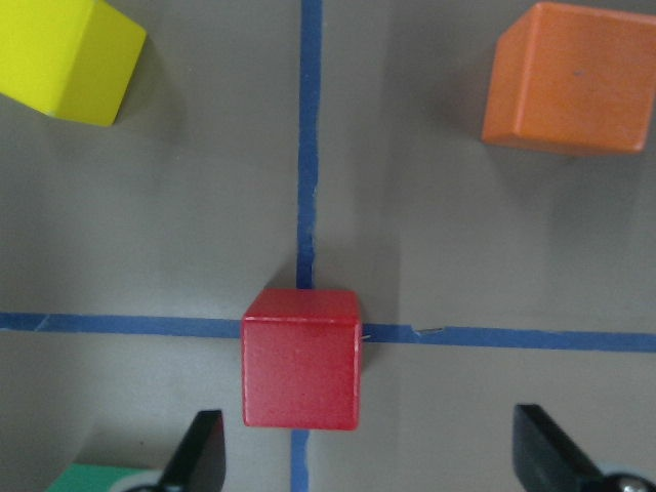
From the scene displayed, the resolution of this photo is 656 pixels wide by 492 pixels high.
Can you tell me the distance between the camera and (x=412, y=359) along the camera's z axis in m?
0.244

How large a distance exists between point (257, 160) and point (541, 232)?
0.144 metres

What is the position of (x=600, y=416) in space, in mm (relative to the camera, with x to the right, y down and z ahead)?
(138, 90, 244)

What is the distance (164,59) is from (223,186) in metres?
0.066

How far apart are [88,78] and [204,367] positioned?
148 millimetres

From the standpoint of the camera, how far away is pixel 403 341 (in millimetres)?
243

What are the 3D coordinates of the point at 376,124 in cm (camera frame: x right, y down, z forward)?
(2.0, -5.7, 22.8)

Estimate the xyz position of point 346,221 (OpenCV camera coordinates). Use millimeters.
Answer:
(6, -10, 235)

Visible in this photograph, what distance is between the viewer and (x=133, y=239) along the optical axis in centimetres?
24.1

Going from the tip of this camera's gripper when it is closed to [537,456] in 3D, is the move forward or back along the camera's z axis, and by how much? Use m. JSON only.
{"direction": "back", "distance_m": 0.032}

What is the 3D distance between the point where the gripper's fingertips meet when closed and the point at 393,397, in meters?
0.093

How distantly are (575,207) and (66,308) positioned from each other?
264 millimetres

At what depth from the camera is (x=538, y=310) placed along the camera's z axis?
0.238 metres

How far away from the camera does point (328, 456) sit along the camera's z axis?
254 mm

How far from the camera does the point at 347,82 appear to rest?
0.226 m

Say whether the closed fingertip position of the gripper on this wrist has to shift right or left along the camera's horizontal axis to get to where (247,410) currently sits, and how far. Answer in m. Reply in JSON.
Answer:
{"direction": "left", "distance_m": 0.047}

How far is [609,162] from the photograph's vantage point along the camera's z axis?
226 mm

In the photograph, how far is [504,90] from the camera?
0.197m

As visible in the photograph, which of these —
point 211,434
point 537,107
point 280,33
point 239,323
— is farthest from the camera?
point 239,323

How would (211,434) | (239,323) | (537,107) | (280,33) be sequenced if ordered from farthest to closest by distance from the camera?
(239,323)
(280,33)
(537,107)
(211,434)

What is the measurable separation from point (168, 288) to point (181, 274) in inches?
0.42

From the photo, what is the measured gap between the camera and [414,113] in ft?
0.742

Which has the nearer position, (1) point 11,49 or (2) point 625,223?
(1) point 11,49

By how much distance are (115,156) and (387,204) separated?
13.7 cm

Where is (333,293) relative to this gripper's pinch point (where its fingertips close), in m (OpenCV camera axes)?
(-0.011, -0.035, 0.073)

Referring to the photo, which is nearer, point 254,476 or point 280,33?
point 280,33

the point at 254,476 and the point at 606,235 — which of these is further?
the point at 254,476
